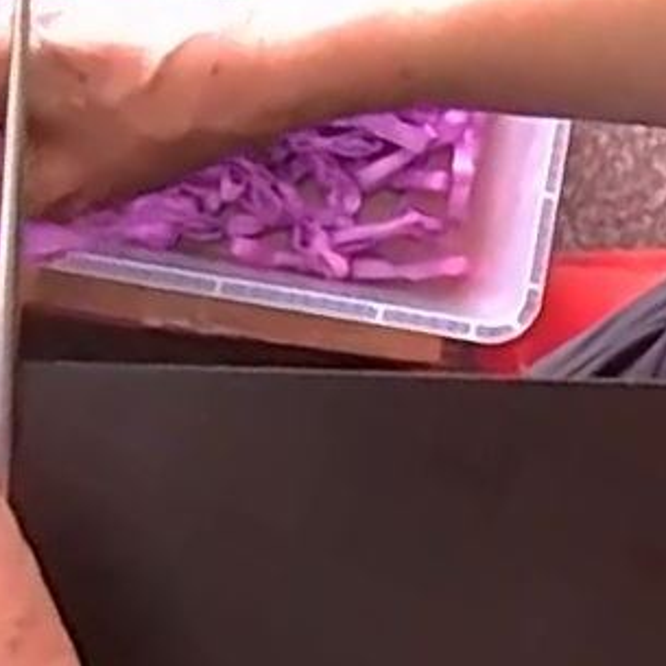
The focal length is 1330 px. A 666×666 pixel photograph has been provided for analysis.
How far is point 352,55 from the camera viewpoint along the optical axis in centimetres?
37.8

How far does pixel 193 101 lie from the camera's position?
0.385 metres

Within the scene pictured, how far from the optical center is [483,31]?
0.370 m

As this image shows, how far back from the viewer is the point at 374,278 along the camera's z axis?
0.759 m

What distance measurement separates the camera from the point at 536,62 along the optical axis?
14.75 inches

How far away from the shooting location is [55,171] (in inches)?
15.68

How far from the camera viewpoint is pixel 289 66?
0.381m

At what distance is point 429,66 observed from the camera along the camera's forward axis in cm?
37.8

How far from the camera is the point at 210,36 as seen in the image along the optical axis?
385mm
